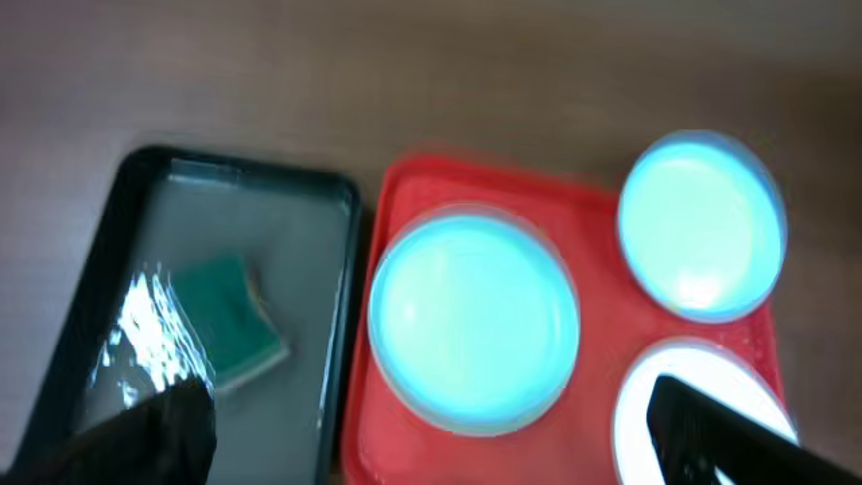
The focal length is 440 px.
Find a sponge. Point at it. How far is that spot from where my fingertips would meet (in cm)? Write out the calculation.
Where the fingertips would meet: at (427, 398), depth ≈ 9.5 cm
Sponge: at (213, 287), depth ≈ 33.3 cm
Forward = object depth - fingertip depth = 33.3 - 9.5 = 23.8 cm
Right of the fingertips ≈ -16.6 cm
Down from the fingertips ≈ 0.0 cm
Distance = √(forward² + right² + down²) = √(23.8² + (-16.6)² + 0.0²) = 29.0 cm
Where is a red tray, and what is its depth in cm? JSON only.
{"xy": [396, 450], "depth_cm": 34.1}
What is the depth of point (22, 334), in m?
0.313
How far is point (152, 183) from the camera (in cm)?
36.6
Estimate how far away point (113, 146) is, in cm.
37.3
